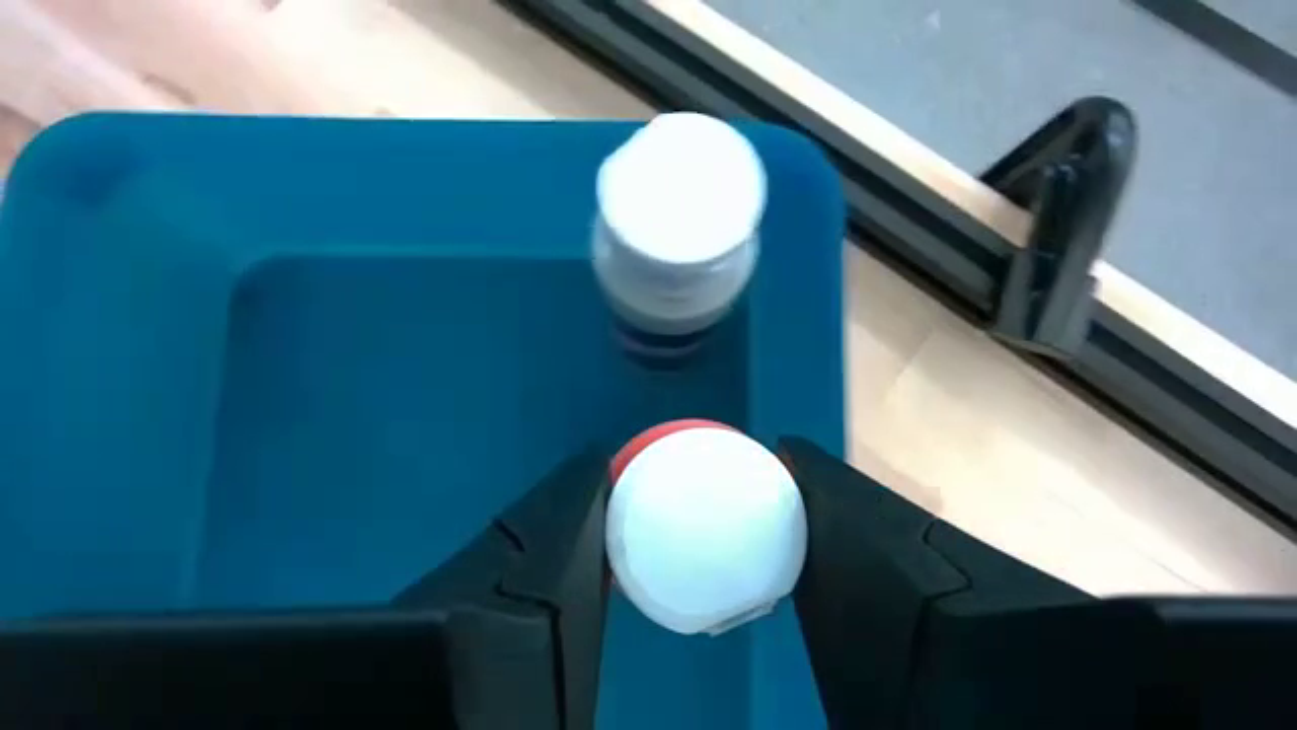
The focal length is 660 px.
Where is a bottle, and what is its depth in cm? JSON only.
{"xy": [704, 526], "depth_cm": 8.5}
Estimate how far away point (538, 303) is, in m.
0.209
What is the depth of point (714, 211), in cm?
10.8
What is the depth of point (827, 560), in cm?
8.3
